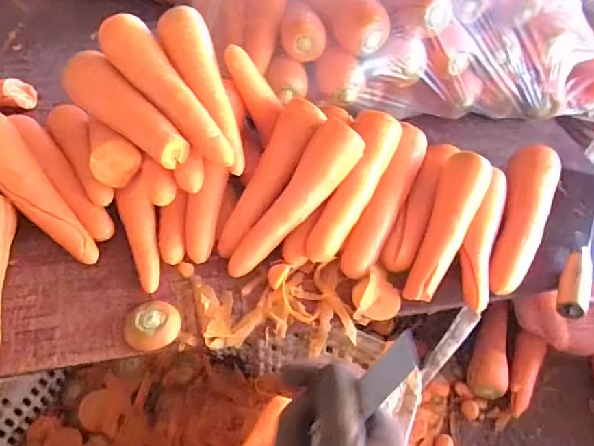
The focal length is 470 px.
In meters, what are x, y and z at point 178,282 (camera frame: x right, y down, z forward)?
(-0.133, 0.067, 0.528)

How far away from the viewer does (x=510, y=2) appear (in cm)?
61.5

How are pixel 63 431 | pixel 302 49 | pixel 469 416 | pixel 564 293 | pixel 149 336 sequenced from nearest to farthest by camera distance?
pixel 149 336
pixel 564 293
pixel 302 49
pixel 63 431
pixel 469 416

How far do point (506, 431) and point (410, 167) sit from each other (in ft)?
1.673

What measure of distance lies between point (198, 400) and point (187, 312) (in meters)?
0.299

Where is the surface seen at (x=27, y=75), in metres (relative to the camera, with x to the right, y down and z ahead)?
(-0.428, -0.234, 0.748)

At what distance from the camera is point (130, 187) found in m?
0.550

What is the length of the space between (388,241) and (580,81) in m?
0.361

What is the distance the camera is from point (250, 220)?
0.540 m

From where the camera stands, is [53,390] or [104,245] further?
[53,390]

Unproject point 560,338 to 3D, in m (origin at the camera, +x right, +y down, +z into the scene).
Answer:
(0.448, 0.197, 0.802)

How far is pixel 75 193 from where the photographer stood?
0.532 meters

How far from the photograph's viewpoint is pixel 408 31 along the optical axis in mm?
588

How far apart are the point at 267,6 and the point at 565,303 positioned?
50.0 centimetres

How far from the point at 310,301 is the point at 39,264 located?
0.303 meters

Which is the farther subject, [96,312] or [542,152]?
[542,152]

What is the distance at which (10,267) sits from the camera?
512mm

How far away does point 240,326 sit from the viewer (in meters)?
0.497

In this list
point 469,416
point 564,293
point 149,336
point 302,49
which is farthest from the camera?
point 469,416

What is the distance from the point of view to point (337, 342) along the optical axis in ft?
1.901

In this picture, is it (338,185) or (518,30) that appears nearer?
(338,185)

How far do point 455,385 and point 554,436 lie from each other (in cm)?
17.6

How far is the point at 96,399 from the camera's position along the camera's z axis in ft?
2.426
